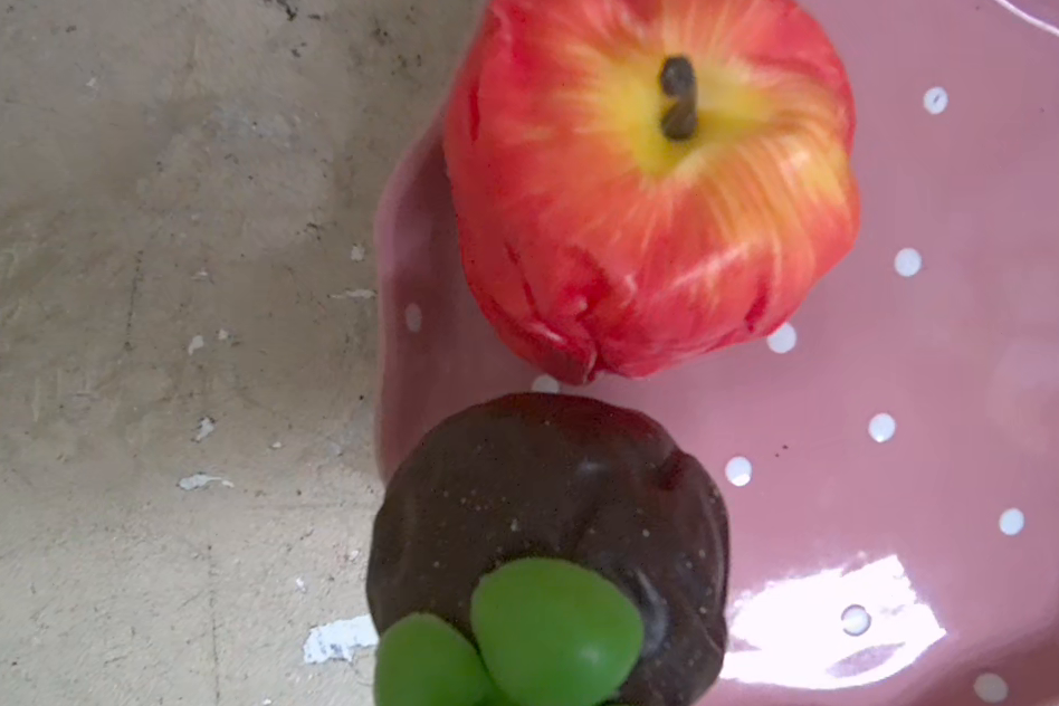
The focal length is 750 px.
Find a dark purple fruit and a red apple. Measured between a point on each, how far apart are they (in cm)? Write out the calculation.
Dark purple fruit: at (552, 513), depth ≈ 10.6 cm
Red apple: at (650, 163), depth ≈ 10.7 cm
Difference in the image plane ≈ 4.9 cm
Depth difference = 10.7 - 10.6 = 0.1 cm
Distance = √(difference in the image plane² + depth difference²) = √(4.9² + 0.1²) = 4.9 cm
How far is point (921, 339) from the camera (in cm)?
17.7
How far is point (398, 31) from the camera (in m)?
0.181
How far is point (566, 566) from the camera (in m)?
0.099
